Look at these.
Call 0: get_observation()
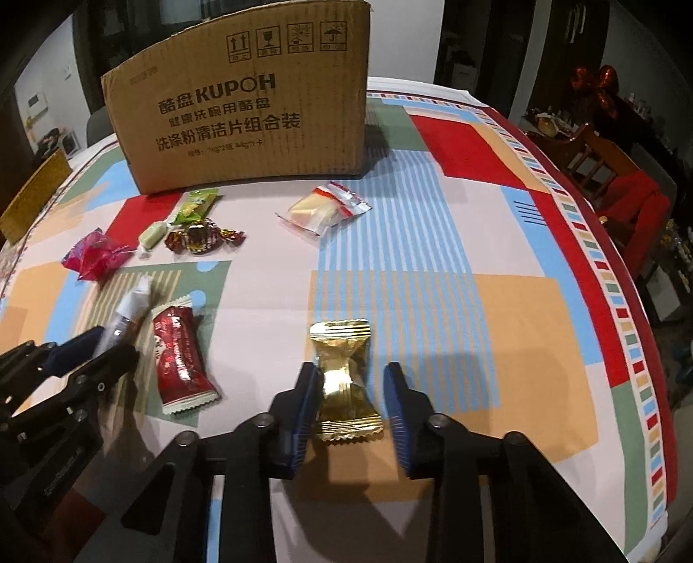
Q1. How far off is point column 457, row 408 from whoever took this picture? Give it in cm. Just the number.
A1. 11.8

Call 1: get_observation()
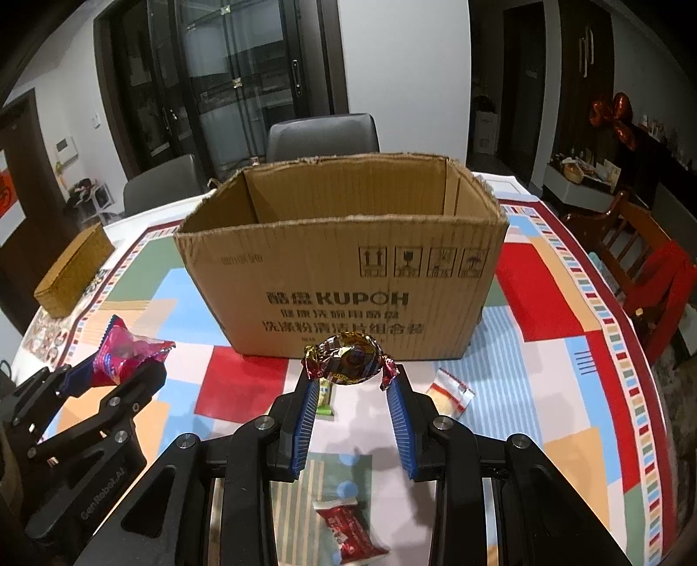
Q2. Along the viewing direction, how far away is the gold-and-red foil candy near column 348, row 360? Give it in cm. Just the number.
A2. 11.0

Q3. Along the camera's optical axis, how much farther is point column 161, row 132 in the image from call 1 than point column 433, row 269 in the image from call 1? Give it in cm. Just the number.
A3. 124.1

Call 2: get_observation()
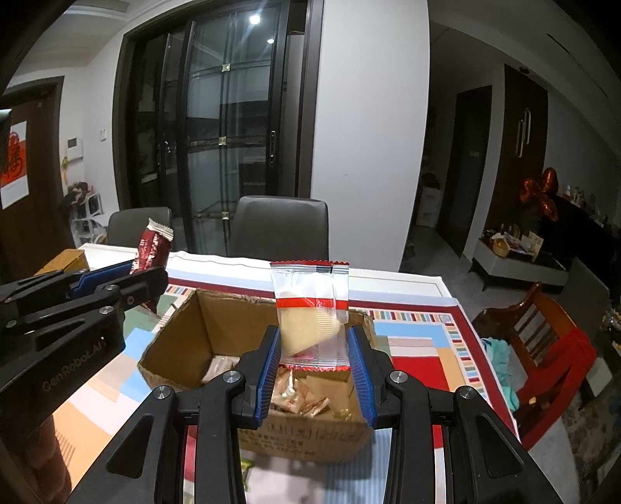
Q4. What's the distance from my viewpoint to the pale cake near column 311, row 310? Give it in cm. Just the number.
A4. 11.7

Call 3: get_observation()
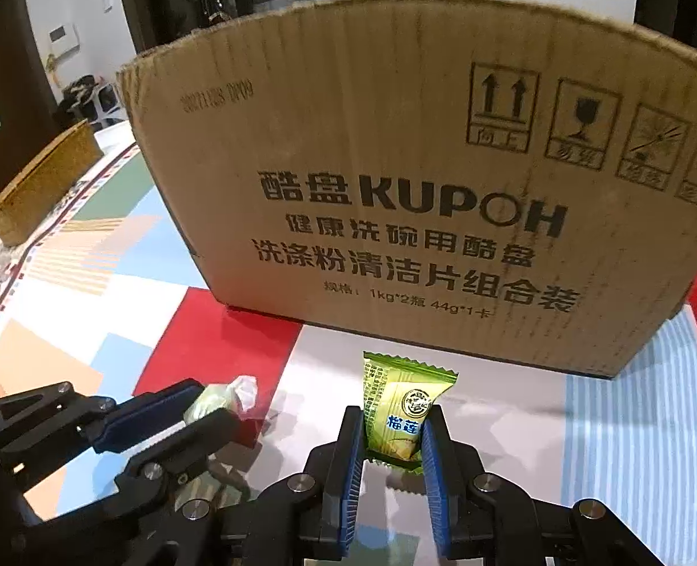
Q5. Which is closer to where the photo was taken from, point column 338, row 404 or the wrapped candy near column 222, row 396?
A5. wrapped candy near column 222, row 396

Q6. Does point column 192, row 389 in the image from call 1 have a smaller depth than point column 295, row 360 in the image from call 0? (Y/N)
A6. N

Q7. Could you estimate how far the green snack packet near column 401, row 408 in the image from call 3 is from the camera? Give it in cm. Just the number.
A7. 10.7

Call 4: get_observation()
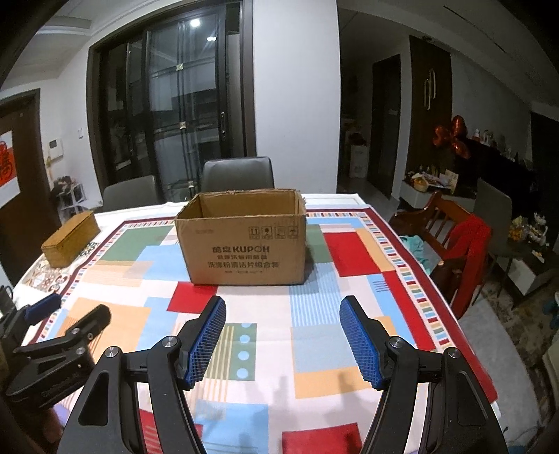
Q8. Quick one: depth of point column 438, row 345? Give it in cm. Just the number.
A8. 27.0

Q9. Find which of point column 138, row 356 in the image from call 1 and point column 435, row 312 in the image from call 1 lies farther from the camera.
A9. point column 435, row 312 in the image from call 1

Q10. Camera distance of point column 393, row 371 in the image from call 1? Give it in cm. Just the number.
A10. 11.2

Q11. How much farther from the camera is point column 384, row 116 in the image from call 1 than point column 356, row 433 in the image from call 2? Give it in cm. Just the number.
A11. 89.7

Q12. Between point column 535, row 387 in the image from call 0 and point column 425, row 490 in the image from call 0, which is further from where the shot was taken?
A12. point column 535, row 387 in the image from call 0

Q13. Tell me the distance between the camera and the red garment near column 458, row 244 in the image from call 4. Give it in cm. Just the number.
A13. 57.2

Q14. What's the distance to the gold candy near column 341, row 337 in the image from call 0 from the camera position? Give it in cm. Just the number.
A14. 13.0

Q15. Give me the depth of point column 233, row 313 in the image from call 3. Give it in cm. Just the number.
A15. 21.1

